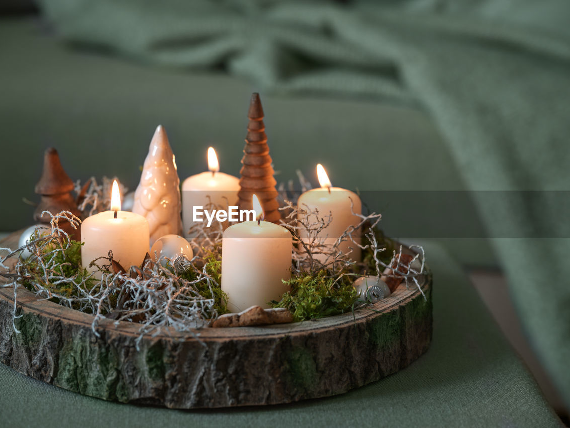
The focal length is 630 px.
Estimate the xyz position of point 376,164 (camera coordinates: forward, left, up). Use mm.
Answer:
(1520, -219, 119)

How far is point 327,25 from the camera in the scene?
1679 mm

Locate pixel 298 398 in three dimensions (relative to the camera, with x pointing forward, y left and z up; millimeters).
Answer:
(623, -13, -182)

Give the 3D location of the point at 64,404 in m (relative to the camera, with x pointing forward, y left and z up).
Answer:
(0.62, 0.22, -0.19)

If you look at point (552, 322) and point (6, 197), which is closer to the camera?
point (552, 322)

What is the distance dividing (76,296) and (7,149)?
38.8 inches

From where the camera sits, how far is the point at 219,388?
0.60m

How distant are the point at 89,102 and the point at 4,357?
3.10ft

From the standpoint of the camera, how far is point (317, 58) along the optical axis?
65.4 inches

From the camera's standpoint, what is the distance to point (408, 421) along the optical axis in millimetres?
627

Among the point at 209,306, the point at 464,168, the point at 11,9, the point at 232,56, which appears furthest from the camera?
the point at 11,9

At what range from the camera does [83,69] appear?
164 centimetres

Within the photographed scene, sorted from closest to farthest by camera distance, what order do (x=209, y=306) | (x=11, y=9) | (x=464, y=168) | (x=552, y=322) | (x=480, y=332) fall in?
(x=209, y=306)
(x=480, y=332)
(x=552, y=322)
(x=464, y=168)
(x=11, y=9)

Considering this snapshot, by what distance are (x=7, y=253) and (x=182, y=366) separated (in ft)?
1.15

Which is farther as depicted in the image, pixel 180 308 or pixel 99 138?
pixel 99 138

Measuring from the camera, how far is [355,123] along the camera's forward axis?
150cm

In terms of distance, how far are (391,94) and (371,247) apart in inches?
32.3

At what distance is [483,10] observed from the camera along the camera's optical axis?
1.90 metres

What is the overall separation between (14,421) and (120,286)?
0.54ft

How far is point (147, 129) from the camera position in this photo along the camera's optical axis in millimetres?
1493

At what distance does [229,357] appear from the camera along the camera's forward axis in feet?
1.92

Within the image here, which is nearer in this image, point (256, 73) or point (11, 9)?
point (256, 73)

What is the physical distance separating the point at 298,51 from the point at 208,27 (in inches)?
9.6
